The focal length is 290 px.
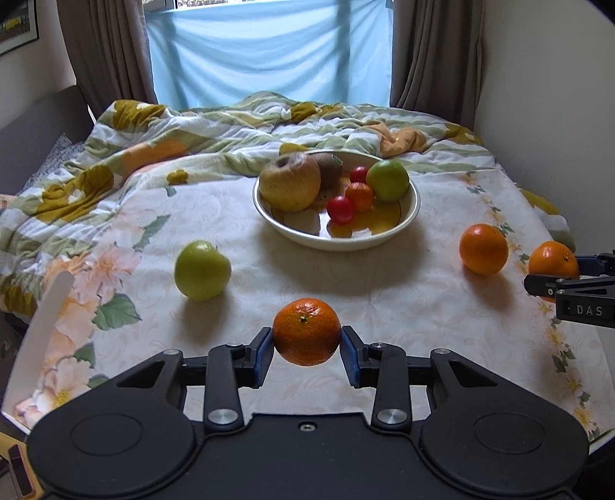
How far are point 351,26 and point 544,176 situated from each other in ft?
3.71

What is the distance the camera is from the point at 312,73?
1.24m

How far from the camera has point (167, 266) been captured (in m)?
0.29

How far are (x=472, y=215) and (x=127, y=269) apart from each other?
44.6cm

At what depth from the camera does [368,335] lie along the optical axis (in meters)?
0.23

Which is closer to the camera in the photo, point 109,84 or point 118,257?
point 118,257

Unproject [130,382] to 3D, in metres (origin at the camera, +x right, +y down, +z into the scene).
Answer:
(-0.057, 0.037, 0.074)

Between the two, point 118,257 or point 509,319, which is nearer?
point 509,319

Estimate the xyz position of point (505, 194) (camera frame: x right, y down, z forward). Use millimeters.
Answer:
(316, -119, 370)

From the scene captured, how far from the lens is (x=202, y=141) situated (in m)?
0.84

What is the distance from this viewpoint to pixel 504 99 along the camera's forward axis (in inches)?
32.61

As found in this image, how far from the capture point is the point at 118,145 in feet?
2.75

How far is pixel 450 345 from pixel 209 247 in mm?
231

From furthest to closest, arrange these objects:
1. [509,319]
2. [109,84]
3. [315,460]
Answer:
1. [109,84]
2. [509,319]
3. [315,460]

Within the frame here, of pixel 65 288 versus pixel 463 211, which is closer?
pixel 65 288

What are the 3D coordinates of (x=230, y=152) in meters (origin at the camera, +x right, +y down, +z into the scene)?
(-0.224, -0.338, 0.765)

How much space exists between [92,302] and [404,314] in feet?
1.09

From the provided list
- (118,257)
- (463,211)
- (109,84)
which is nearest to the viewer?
(118,257)

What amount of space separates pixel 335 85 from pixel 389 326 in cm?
146.9

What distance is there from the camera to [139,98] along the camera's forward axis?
1116 millimetres

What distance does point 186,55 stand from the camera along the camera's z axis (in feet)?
3.66

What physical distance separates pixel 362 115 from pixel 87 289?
1079 mm

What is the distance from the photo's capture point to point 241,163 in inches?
29.25
